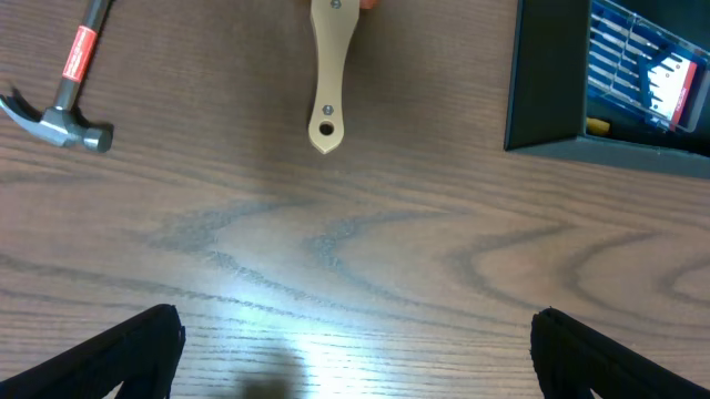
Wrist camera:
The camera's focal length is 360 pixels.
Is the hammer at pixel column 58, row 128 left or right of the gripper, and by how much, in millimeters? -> left 190 millimeters
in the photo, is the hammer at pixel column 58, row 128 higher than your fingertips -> yes
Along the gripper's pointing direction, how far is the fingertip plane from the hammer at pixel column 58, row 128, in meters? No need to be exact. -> 0.15 meters
